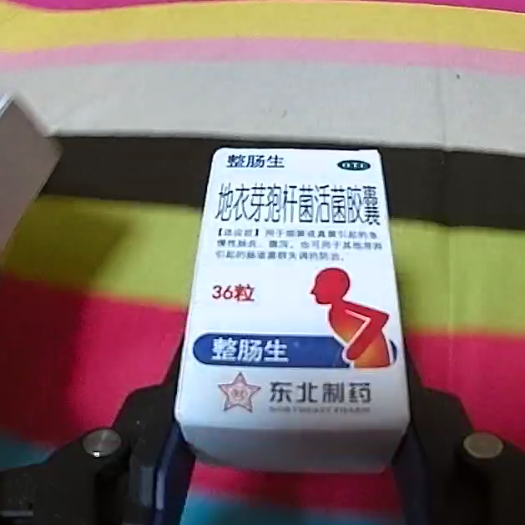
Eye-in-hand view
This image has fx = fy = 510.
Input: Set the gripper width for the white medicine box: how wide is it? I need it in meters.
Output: Roughly 0.043 m.
